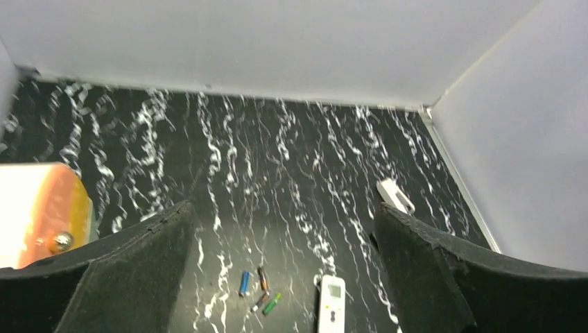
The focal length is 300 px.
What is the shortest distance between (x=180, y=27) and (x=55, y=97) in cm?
30.6

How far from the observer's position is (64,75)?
0.670 metres

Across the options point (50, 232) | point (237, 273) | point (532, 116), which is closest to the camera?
point (50, 232)

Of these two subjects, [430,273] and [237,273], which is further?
[237,273]

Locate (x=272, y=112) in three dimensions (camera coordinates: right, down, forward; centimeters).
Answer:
(-4.3, -15.5, 81.4)

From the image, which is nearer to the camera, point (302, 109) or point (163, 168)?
point (163, 168)

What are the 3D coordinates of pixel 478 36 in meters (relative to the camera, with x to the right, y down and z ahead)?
(0.534, -0.375, 0.835)

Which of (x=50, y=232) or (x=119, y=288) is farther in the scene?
(x=50, y=232)

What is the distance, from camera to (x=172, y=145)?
2.172ft

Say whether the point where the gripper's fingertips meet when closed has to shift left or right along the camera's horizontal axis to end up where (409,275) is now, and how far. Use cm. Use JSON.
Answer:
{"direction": "right", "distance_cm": 4.5}

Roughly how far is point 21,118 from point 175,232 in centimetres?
67.8

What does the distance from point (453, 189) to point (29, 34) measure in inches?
43.19

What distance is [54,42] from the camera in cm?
61.6

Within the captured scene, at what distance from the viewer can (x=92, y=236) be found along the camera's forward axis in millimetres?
449

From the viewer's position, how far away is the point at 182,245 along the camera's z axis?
0.133m

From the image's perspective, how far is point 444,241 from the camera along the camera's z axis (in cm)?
9.3

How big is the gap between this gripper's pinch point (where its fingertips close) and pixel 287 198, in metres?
0.537

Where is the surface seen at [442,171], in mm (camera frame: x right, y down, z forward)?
(469, 5, 911)

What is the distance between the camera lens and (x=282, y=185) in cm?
69.9

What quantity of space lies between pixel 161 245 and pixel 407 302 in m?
0.092

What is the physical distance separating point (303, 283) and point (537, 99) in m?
0.754

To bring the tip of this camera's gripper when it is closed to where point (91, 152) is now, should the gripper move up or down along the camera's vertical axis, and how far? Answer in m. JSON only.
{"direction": "up", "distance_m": 0.052}

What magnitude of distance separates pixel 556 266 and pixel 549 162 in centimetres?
25.5

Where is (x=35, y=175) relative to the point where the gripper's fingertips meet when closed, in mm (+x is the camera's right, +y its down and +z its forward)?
(-270, -11, 169)

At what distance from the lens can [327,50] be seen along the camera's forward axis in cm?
77.6

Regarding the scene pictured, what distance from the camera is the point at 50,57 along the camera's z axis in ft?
2.104

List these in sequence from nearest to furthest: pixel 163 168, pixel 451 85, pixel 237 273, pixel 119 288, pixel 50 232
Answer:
1. pixel 119 288
2. pixel 50 232
3. pixel 237 273
4. pixel 163 168
5. pixel 451 85
